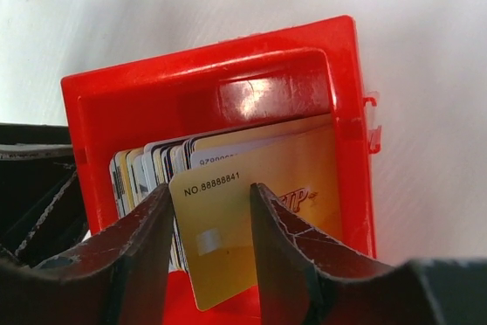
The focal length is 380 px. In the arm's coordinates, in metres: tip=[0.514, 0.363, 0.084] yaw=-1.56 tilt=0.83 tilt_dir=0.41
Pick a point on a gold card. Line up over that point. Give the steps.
Gold card: pixel (291, 164)
Spot straight below the gripper: (210, 190)
Gap right in the picture ≈ 0.029 m
Gap up in the picture ≈ 0.010 m
Picture right, in the arm's axes = (cos(yaw), sin(yaw)) = (cos(-1.56), sin(-1.56)) = (0.011, -1.000)
Picture up, in the arm's axes = (-sin(yaw), cos(yaw)) = (1.000, 0.011)
Move = gap right · picture right + gap up · picture up = 0.029 · (0.011, -1.000) + 0.010 · (1.000, 0.011) = (0.010, -0.029) m
Goal = tip + move = (0.514, 0.363) + (0.010, -0.029) = (0.524, 0.334) m
Length of the move = √(0.010² + (-0.029)²) = 0.031 m
Lined up to begin with (within 0.02 m)? 0.031 ≥ 0.02, so no
